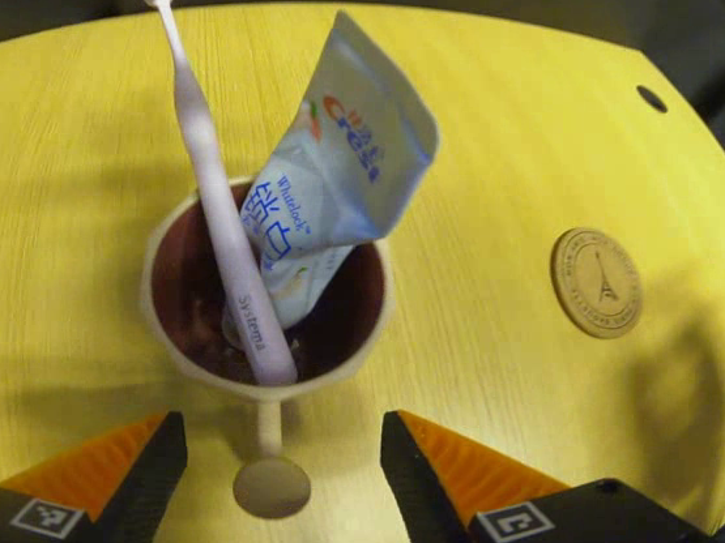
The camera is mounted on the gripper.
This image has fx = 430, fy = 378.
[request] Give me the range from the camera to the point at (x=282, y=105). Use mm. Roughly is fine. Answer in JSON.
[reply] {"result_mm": 275}
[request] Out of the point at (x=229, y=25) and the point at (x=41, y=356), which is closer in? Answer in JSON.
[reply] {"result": "point at (x=41, y=356)"}
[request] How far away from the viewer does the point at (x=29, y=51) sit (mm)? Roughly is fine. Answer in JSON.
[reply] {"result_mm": 241}
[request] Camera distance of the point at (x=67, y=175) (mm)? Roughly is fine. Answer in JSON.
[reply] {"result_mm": 216}
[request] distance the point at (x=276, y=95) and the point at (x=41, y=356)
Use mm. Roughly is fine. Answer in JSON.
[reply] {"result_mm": 255}
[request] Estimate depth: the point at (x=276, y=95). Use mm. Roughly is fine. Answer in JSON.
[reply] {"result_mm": 278}
